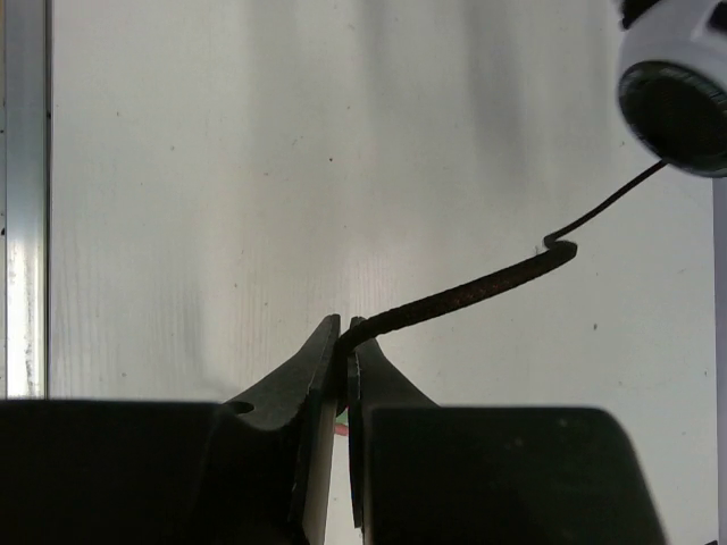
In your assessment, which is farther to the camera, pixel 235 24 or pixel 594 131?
pixel 594 131

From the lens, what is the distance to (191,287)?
1.001ft

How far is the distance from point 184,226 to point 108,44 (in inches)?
4.99

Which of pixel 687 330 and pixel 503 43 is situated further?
pixel 687 330

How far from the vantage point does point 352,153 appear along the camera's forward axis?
35.7 cm

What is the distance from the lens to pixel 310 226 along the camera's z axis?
34.1 cm

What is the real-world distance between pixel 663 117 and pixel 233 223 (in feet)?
0.854

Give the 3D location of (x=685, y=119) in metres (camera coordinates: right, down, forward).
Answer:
(0.142, -0.071, 0.194)

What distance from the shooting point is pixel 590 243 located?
0.463 meters

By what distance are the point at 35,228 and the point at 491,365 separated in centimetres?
36.4

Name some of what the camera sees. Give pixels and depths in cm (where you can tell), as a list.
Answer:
- cord (478,292)
- earcup (676,68): 18.3 cm

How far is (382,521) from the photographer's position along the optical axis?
0.029 metres

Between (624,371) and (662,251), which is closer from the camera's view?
(624,371)

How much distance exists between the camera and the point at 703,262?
21.29 inches

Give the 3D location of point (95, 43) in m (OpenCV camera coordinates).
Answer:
(-0.174, -0.153, 0.285)

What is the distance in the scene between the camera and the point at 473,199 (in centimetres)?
40.3

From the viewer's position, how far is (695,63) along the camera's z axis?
0.178m

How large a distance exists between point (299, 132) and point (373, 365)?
0.278 m
